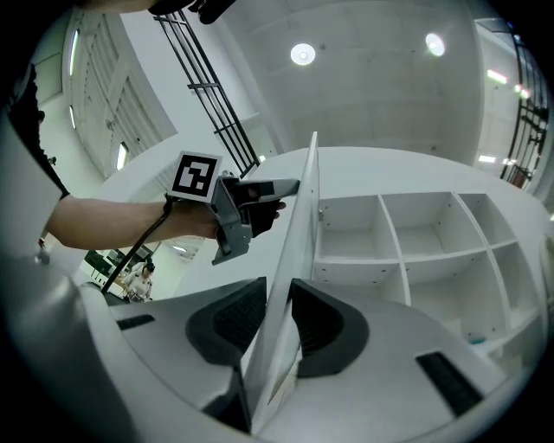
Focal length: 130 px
Distance between the surface at (353, 247) and the surface at (341, 250) please
Tell me briefly.
Answer:
66 millimetres
How far apart are the surface at (280, 240) and the surface at (276, 129) in real space, point to point? Tell me briefly.
Answer:
I'd say 3599 millimetres.
Does the surface at (392, 153) or the surface at (276, 129) sit farther from the camera? Tell me briefly.
Answer:
The more distant is the surface at (276, 129).
The surface at (292, 99) further away than the surface at (353, 247)?
Answer:
Yep.
Need to know how much deeper the surface at (280, 240) is than the surface at (341, 250). Tell me briefly.
Answer:
The surface at (280, 240) sits 233 millimetres further back.
